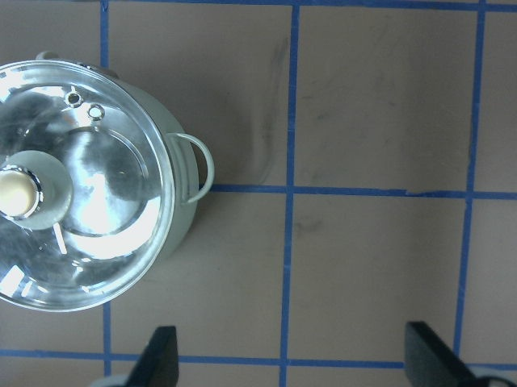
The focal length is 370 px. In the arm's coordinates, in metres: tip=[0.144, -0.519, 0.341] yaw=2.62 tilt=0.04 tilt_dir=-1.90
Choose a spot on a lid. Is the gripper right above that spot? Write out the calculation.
Lid: at (89, 185)
Spot straight below the gripper: (272, 223)
Offset right in the image ≈ -0.205 m
Offset up in the image ≈ 0.058 m
Image right, in the arm's axes = (cos(yaw), sin(yaw)) = (cos(2.62), sin(2.62)) = (-0.867, 0.498)
Image up, in the arm's axes = (-sin(yaw), cos(yaw)) = (-0.498, -0.867)
Move = offset right × image right + offset up × image up = -0.205 × (-0.867, 0.498) + 0.058 × (-0.498, -0.867) = (0.149, -0.152) m
Goal = tip + move = (0.144, -0.519) + (0.149, -0.152) = (0.293, -0.671) m
Length of the move = √(0.149² + (-0.152)²) = 0.213 m
Lined up (within 0.02 m)? 0.213 ≥ 0.02, so no
